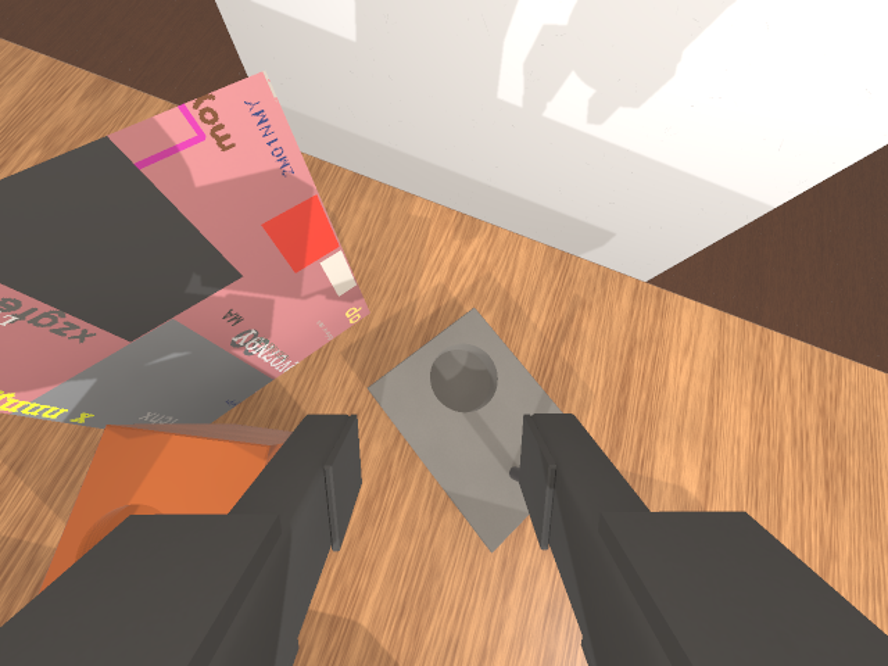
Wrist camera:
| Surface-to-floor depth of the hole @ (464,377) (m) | 0.014 |
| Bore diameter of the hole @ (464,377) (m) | 0.034 |
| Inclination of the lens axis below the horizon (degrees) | 73 |
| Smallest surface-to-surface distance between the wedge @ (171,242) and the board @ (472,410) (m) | 0.034 |
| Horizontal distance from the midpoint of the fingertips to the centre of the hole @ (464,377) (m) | 0.034 |
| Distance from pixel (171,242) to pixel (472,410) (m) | 0.137 |
